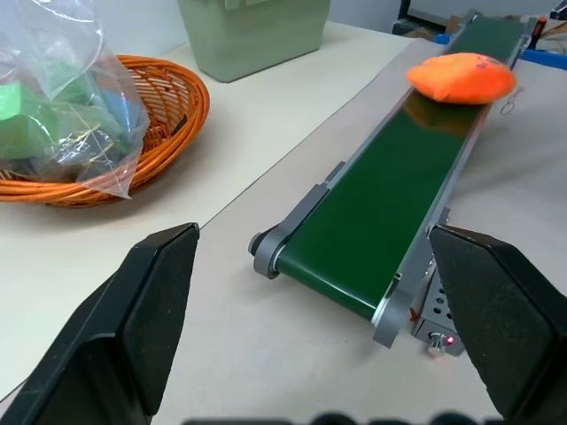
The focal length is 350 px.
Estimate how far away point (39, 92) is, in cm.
31.1
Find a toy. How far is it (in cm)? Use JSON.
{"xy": [460, 77], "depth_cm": 37.3}
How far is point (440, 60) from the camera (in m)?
0.399
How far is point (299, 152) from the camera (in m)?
0.454
